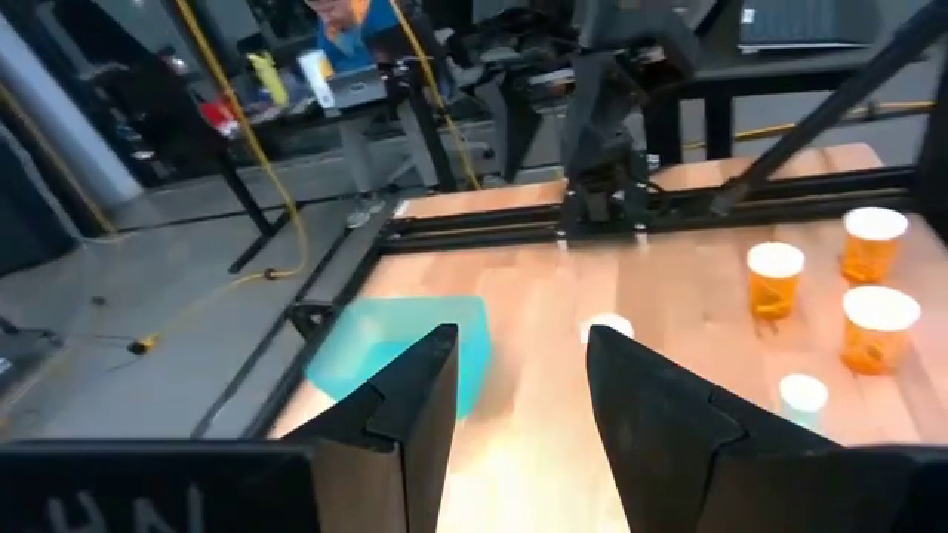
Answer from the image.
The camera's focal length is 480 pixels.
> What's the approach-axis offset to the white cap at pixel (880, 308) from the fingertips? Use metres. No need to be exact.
0.26m or so.
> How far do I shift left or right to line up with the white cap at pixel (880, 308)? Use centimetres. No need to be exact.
For the white cap at pixel (880, 308): 32cm to the right.
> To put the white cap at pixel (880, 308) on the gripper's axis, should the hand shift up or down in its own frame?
In the gripper's own frame, the vertical direction toward the white cap at pixel (880, 308) is down.
